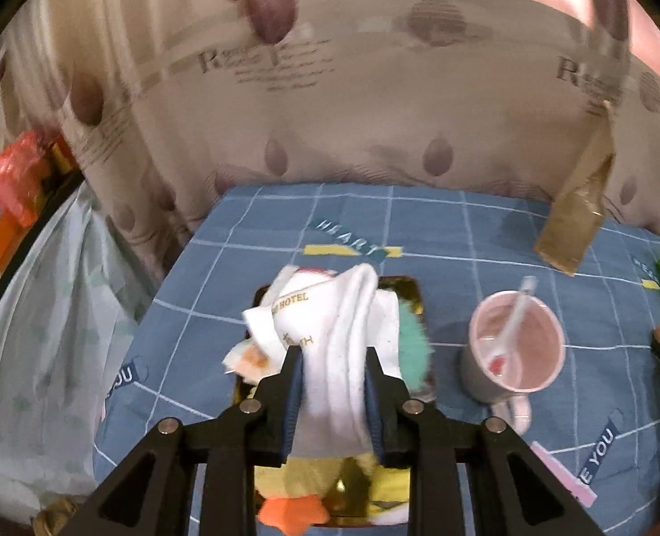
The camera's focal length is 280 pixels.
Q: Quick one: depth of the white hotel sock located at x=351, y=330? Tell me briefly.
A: About 11.5 cm.
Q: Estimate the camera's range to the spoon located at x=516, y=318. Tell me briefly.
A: Depth: 20.7 cm.
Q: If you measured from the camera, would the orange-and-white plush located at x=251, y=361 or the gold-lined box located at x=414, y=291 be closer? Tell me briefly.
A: The orange-and-white plush, by the look of it.
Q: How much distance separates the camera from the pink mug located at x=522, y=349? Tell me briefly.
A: That's 21.5 cm.
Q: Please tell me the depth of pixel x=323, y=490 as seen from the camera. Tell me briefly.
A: I'd say 14.9 cm.
